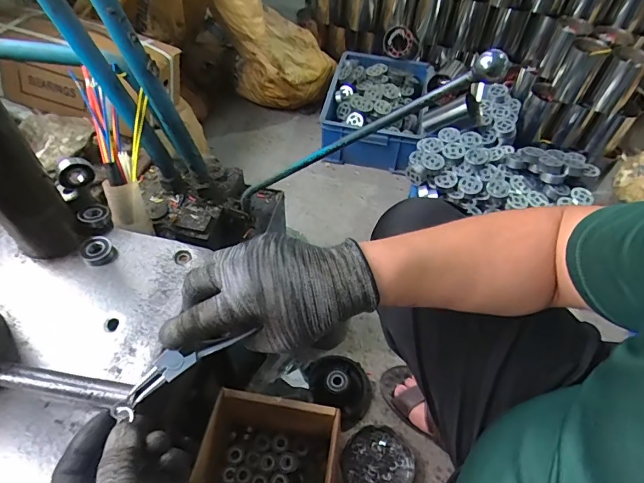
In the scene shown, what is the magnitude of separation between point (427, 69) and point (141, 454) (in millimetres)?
1482

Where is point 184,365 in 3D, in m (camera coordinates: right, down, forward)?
(-0.107, 0.096, 0.335)

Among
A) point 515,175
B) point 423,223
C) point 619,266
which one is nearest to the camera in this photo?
point 619,266

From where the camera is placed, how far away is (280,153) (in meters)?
1.312

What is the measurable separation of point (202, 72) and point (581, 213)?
1311 millimetres

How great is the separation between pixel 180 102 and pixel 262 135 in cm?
28.9

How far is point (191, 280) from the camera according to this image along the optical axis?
33.9cm

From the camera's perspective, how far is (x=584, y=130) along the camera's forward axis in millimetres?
1180

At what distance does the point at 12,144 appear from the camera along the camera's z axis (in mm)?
411

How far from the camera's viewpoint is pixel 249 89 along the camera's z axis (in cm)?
142.8

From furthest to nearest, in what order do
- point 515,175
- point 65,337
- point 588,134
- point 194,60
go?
point 194,60, point 588,134, point 515,175, point 65,337

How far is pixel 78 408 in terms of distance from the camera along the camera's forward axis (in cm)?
40.2

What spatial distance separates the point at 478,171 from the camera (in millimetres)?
993

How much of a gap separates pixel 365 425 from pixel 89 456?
2.002ft

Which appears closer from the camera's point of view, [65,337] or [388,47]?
[65,337]

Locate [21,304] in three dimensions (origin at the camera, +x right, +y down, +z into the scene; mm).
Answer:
(-324, 68, 469)

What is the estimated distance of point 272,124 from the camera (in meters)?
1.376

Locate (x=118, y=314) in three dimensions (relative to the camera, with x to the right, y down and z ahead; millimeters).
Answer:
(-219, 78, 467)

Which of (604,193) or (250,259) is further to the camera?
(604,193)

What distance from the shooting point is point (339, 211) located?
1177mm

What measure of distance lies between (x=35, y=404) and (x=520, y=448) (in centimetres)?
43.3

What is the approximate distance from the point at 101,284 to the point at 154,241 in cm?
7.5

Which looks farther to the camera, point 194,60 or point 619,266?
point 194,60
